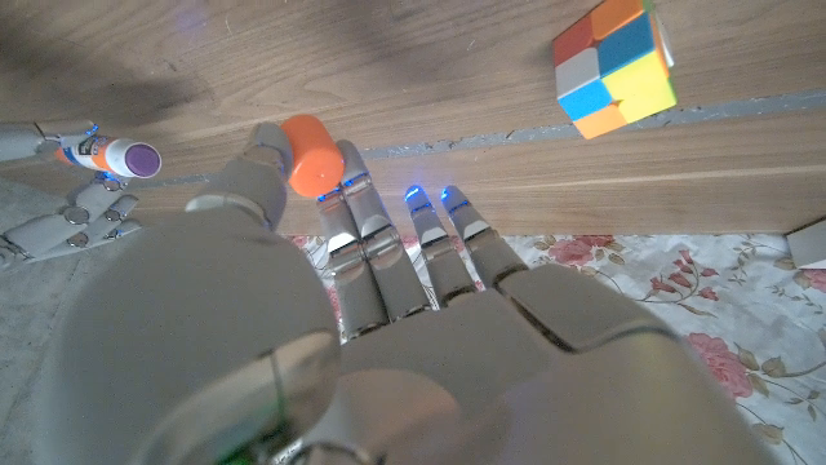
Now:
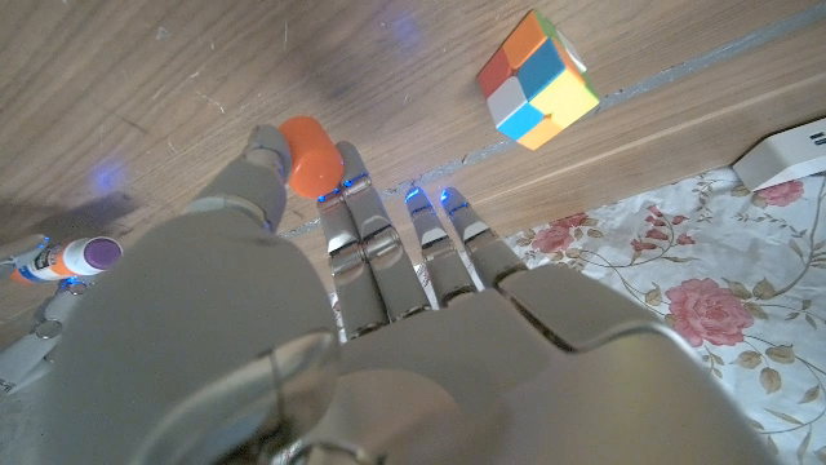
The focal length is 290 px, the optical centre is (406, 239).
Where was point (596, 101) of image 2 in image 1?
[674, 102]
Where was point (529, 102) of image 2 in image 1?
[602, 79]
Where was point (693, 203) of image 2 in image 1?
[730, 261]
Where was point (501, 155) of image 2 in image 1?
[549, 142]
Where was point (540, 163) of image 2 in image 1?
[585, 165]
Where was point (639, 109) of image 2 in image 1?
[711, 136]
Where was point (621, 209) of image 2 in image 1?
[651, 244]
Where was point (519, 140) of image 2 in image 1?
[576, 122]
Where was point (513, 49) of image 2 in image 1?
[601, 18]
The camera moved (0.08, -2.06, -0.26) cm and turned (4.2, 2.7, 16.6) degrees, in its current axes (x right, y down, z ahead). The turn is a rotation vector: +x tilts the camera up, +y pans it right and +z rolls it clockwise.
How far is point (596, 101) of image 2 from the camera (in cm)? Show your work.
Match in image 1: (674, 102)
Lens distortion: small, but non-square pixels can throw off triangulation
Depth by eye ~ 18.4 cm
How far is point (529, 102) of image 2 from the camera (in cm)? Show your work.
Match in image 1: (602, 79)
Lens distortion: small, but non-square pixels can throw off triangulation
Depth by eye ~ 17.5 cm
